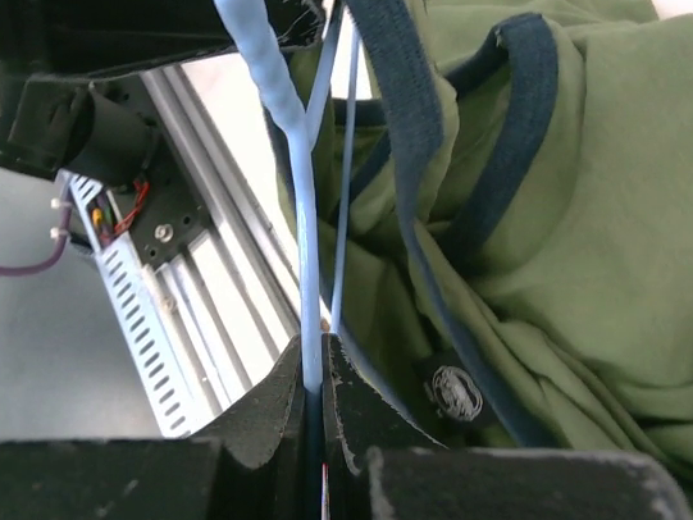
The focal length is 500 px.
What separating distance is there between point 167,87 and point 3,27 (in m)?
0.330

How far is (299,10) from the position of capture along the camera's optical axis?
0.144 meters

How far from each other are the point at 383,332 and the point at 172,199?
223 mm

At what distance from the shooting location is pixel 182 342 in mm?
359

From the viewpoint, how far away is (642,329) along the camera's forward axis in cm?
18.2

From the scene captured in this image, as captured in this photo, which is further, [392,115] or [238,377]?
[238,377]

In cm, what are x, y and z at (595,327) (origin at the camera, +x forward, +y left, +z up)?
(19.2, -9.5, -2.6)

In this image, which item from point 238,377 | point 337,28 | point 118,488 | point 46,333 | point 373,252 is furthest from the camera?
point 46,333

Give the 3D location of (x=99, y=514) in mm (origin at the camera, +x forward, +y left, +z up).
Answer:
(29, 15, -16)

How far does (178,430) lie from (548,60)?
320 mm

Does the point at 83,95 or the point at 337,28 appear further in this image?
the point at 83,95

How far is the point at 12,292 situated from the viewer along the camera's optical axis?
18.66 inches

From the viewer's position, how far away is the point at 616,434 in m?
0.187

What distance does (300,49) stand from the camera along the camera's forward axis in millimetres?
154

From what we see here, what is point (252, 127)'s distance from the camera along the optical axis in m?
0.371

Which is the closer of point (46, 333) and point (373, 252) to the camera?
point (373, 252)

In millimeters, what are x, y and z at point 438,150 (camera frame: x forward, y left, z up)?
(161, -29, 34)

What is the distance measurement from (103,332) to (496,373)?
0.327m

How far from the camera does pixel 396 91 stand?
14.6cm

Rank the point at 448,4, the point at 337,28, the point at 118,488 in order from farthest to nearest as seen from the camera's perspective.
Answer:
the point at 448,4 > the point at 337,28 > the point at 118,488

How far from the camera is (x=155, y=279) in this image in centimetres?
37.8

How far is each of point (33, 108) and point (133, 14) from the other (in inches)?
8.59

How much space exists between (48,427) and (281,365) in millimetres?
406
